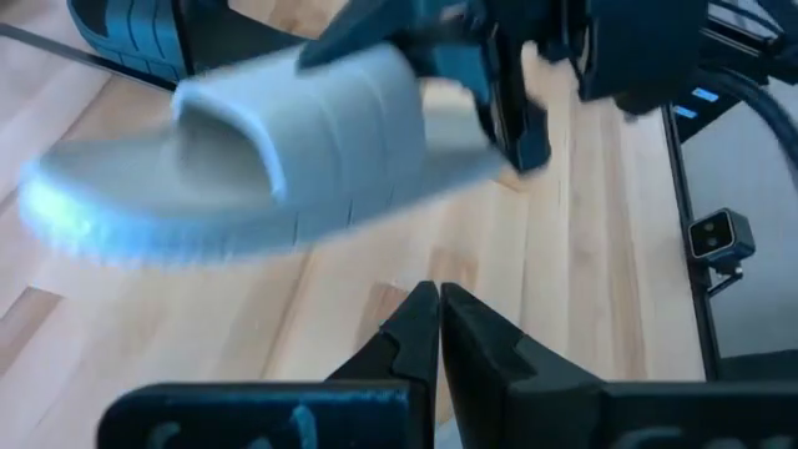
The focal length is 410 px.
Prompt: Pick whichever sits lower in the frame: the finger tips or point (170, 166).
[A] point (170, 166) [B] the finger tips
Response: [B]

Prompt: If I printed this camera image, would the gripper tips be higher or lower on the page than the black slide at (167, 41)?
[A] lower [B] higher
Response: [A]

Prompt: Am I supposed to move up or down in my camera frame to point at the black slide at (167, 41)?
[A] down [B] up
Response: [B]

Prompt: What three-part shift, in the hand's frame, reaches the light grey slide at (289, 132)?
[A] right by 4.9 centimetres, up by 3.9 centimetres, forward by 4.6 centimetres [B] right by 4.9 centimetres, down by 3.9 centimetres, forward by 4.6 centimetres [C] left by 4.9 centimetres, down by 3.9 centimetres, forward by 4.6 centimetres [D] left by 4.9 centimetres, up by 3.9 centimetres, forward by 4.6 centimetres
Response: [D]

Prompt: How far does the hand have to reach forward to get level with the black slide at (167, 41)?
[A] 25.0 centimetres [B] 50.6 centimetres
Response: [A]

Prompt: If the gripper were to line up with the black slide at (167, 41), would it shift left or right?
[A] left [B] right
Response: [A]

